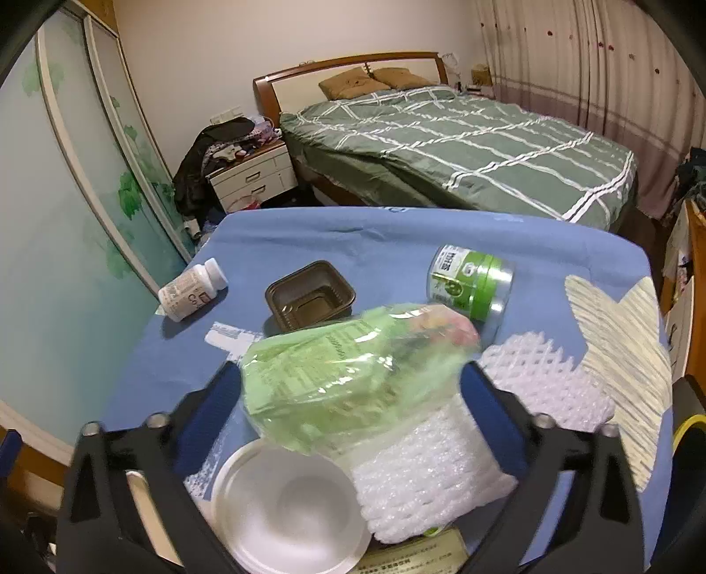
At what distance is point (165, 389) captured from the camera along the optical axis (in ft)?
0.736

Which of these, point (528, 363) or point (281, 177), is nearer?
point (528, 363)

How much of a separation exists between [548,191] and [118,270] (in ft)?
4.306

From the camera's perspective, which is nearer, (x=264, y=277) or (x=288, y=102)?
(x=264, y=277)

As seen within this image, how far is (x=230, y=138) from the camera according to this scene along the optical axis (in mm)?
1482

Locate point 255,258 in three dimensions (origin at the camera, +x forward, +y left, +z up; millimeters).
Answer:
(329, 120, 39)

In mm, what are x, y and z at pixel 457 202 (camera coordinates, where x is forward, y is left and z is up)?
(687, -301, 243)

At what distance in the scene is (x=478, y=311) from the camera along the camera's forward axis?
7.95 inches

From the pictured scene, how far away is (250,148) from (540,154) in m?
1.726

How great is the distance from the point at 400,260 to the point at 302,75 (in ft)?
7.128

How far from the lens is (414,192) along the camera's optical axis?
2.727ft

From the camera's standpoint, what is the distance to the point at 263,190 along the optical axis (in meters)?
1.758

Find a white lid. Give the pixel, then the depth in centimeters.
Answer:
(287,512), 13.7 centimeters

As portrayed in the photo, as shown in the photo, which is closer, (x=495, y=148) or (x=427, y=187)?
(x=427, y=187)

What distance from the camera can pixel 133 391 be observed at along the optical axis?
22.4 cm

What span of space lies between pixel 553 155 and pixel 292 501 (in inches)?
52.58

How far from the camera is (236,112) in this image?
5.347 feet

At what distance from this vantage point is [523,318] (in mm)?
206
